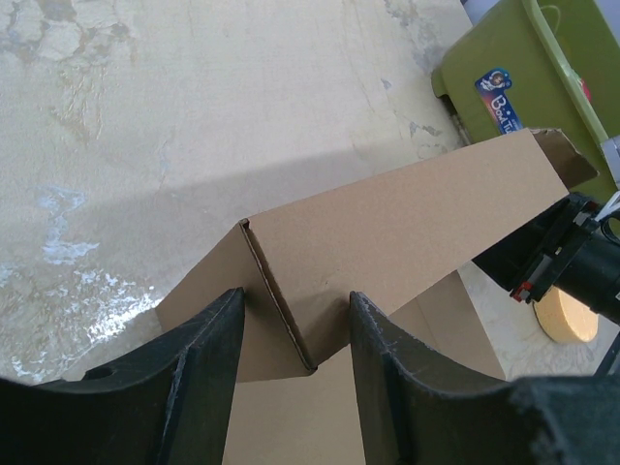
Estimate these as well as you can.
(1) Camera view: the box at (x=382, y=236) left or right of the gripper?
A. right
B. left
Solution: A
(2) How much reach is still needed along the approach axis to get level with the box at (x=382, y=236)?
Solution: 1.3 inches.
